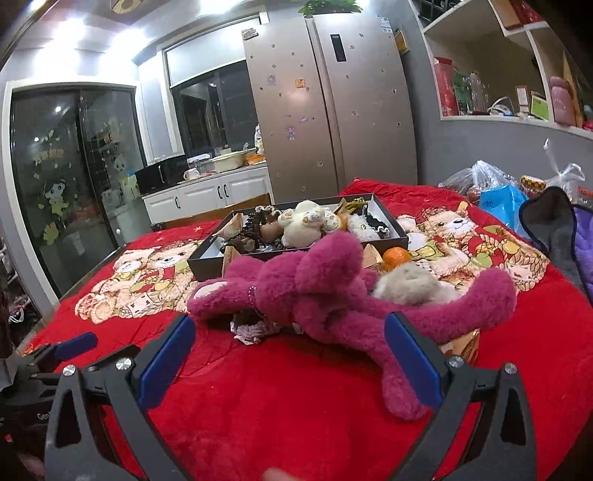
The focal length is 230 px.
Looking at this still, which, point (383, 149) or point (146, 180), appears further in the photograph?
point (146, 180)

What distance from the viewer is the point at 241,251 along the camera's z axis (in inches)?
13.12

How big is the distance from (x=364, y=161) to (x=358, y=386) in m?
1.25

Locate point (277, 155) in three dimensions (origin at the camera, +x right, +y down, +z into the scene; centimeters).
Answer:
(-7.4, -52.5, 123.0)

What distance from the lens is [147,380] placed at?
0.194ft

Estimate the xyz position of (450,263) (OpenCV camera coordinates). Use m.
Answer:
(0.213, 0.022, 0.248)

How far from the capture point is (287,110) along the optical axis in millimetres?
1101

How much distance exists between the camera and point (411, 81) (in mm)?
931

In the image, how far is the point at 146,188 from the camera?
70.94 inches

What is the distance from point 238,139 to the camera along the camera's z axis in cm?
198.3

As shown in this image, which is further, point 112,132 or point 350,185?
point 112,132

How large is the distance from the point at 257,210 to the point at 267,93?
3.414 feet

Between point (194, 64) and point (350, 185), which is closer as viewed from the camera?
point (350, 185)

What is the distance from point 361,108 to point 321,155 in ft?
1.20

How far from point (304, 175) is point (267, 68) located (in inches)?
27.30

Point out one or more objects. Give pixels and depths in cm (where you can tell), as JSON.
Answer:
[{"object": "blue bag", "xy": [500, 204]}, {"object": "thin bead string", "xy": [253, 296]}, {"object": "steel fridge", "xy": [334, 111], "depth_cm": 107.8}, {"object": "dark shallow box", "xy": [208, 265], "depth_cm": 31.5}, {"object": "purple cloth", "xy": [586, 252]}, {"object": "fluffy beige toy", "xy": [411, 283], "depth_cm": 16.2}]

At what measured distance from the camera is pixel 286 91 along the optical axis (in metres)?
1.05

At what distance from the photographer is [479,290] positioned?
0.12 metres
